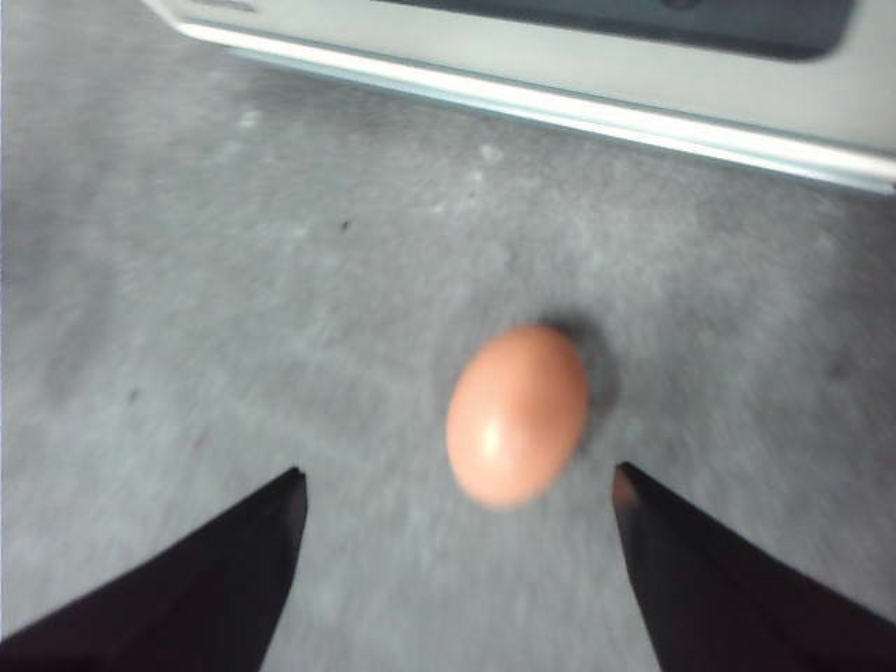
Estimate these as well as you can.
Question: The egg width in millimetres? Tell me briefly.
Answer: I'd say 42 mm.

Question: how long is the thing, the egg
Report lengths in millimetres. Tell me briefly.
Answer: About 60 mm.

